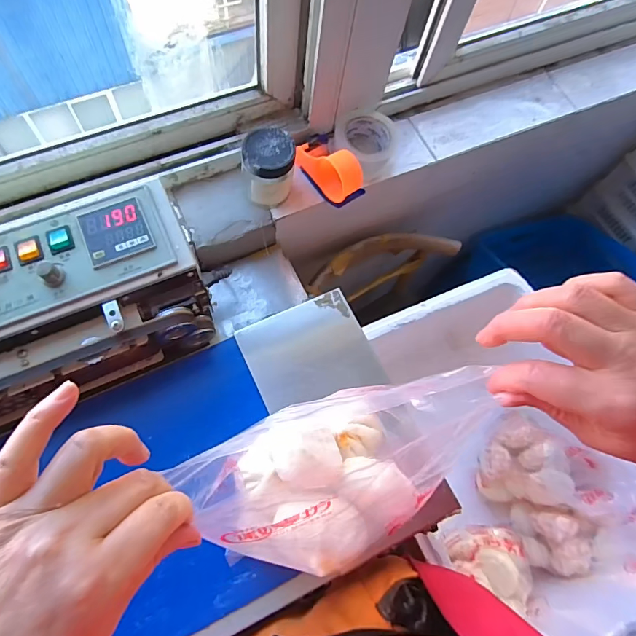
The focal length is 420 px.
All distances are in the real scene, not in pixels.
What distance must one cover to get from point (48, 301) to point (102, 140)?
1.151 feet

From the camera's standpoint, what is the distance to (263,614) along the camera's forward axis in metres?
0.45

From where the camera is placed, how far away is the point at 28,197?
0.64 metres

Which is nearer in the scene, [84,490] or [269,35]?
[84,490]

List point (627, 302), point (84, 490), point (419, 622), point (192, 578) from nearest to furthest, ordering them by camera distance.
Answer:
1. point (84, 490)
2. point (627, 302)
3. point (419, 622)
4. point (192, 578)

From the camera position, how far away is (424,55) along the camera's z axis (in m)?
0.78

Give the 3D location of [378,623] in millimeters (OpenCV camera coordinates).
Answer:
(57, 306, 432)

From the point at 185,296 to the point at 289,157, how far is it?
296 mm

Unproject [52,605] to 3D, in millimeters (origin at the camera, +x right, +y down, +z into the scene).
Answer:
(-108, 116, 160)

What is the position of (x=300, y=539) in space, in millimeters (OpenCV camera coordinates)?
(-18, 185, 354)

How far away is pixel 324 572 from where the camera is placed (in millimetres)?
355

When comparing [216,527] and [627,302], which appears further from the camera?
[216,527]

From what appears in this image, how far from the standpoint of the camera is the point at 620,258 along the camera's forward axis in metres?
1.28

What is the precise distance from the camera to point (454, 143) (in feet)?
2.74

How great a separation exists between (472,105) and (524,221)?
29.90 inches

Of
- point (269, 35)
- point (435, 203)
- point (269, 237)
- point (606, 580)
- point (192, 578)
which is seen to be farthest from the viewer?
point (435, 203)

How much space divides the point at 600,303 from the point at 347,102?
62.3cm

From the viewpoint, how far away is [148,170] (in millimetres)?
675

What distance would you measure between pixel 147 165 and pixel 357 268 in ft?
2.03

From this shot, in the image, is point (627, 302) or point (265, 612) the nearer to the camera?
point (627, 302)

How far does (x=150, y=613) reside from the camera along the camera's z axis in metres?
0.44

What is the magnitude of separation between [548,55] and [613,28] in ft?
0.58

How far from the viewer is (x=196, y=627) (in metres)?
0.44
